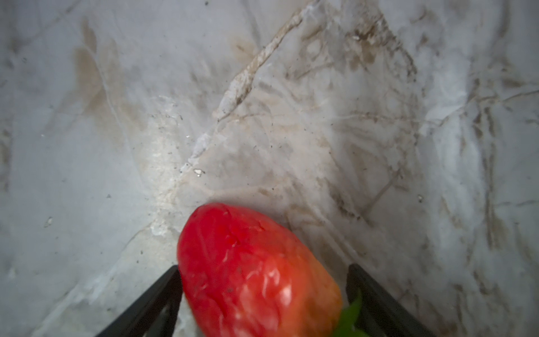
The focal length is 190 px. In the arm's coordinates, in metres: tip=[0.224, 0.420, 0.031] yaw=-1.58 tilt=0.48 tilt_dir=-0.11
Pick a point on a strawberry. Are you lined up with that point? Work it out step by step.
Strawberry: pixel (259, 288)
Going straight down, the gripper lands at: (263, 273)
Error right in the picture: about -0.003 m
Error up in the picture: about 0.013 m, ignoring height (the point only appears below the landing spot because of the viewpoint)
Picture right, in the arm's axes = (cos(yaw), sin(yaw)) = (cos(-1.58), sin(-1.58)) = (-0.009, -1.000)
Picture up, in the arm's axes = (-sin(yaw), cos(yaw)) = (1.000, -0.009)
Move = error right * picture right + error up * picture up = -0.003 * (-0.009, -1.000) + 0.013 * (1.000, -0.009) = (0.013, 0.003) m
Goal = tip + move = (0.224, 0.420) + (0.013, 0.003) = (0.237, 0.423) m
Length of the move = sqrt(0.013^2 + 0.003^2) = 0.013 m
Lined up (within 0.02 m)? 0.013 < 0.02, so yes
